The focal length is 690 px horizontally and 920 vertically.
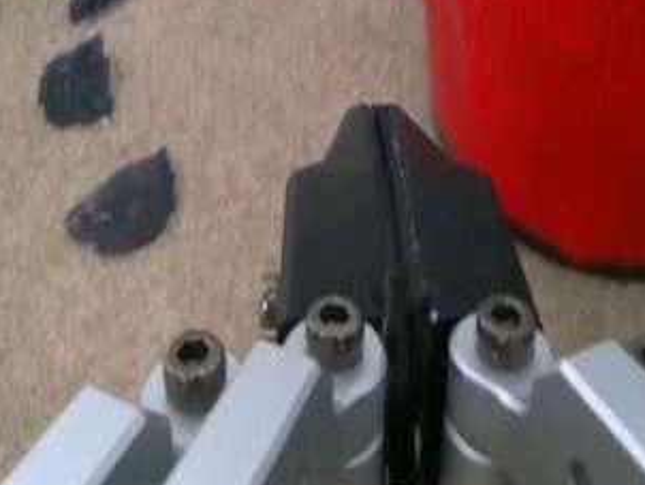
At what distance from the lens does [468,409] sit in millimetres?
83

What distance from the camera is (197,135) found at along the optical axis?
0.395 m

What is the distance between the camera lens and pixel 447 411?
8.9 cm

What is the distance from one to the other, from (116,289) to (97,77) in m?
0.124

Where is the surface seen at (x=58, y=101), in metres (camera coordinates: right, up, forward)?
(-0.163, 0.066, 0.421)

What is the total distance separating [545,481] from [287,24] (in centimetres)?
37.4

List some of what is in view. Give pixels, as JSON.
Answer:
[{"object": "bin", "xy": [620, 58]}]

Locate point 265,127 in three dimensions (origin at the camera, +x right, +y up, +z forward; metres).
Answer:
(-0.032, 0.050, 0.391)

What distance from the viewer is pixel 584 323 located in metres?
0.307

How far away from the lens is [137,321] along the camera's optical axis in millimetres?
346

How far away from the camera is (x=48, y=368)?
0.342 meters

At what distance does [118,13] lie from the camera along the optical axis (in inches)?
17.89

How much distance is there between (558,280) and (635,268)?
3.3 centimetres

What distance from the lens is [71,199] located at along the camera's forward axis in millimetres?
388

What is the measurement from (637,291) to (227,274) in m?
0.192
